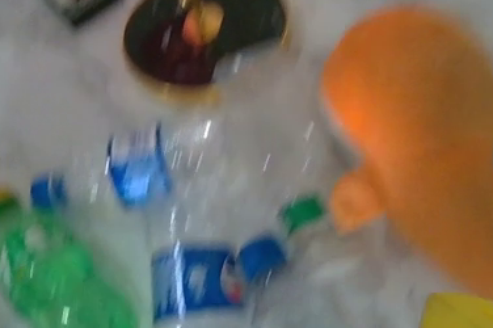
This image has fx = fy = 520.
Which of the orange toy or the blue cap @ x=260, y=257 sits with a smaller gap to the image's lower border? the blue cap
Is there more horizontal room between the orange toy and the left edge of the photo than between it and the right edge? yes
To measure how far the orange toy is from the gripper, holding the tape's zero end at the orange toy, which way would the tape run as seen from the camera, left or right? left
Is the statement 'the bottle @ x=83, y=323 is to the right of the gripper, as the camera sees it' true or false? false
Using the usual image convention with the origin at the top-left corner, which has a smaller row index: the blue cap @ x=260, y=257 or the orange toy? the orange toy
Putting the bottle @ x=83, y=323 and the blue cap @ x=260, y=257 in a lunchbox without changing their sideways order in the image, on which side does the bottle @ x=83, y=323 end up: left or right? left
